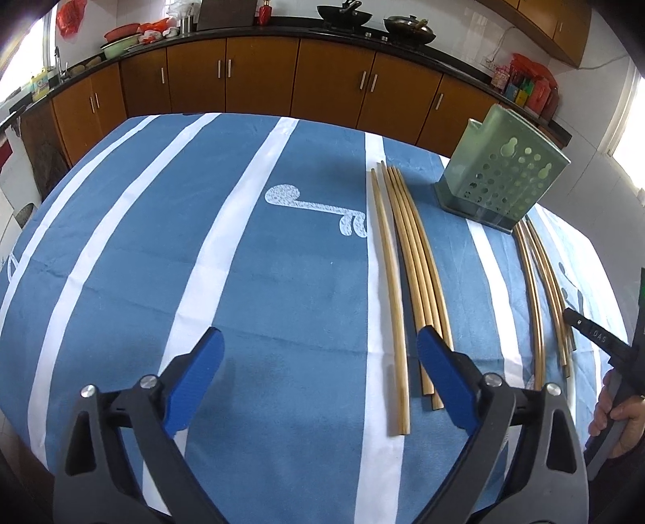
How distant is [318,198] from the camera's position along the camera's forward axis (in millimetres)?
235

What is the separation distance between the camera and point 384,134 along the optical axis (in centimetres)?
127.1

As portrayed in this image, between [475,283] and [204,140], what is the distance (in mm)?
360

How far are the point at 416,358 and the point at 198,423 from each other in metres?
0.149

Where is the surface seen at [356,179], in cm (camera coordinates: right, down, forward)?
(3.9, -9.3, 26.5)

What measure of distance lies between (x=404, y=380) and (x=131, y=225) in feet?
0.857

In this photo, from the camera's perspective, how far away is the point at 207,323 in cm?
14.8

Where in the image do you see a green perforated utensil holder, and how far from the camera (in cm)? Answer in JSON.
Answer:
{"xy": [504, 181], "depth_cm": 21.4}

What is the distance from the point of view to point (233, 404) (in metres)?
0.122

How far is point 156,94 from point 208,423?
1690 mm

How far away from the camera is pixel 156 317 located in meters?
0.141

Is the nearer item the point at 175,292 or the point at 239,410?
the point at 239,410

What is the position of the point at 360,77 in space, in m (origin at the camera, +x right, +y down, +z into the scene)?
(0.196, -0.948, 1.000)

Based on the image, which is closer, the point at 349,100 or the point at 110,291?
the point at 110,291

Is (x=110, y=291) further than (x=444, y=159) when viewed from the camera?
No

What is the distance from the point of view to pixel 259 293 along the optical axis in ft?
0.550

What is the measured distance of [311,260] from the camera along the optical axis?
0.191 metres

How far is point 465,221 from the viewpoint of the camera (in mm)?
264
